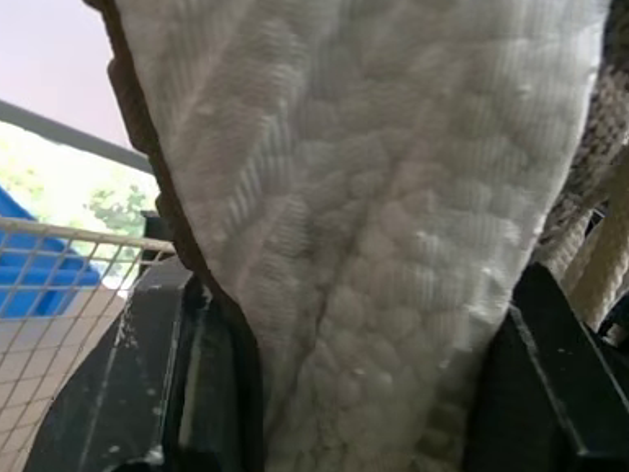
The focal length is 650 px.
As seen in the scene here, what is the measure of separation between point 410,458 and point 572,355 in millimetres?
22

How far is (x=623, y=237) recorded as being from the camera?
0.333 ft

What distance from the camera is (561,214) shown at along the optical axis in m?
0.077

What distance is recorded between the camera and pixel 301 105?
62mm

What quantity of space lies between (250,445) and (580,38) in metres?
0.056

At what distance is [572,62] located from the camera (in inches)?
2.33

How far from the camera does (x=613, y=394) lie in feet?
0.216

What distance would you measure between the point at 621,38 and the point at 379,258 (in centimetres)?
3.2

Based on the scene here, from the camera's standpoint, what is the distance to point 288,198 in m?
0.065

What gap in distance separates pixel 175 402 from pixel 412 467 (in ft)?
0.105

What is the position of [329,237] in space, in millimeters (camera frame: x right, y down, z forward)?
(1, 0, 67)

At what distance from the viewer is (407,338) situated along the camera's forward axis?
68mm

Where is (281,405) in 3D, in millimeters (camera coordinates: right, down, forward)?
(-4, 20, 77)

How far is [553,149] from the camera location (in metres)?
0.061

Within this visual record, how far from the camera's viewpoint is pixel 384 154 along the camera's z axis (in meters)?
0.063

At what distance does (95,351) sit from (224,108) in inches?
1.13

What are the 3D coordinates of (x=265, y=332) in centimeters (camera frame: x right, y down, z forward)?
(-0.5, 1.0, 7.2)
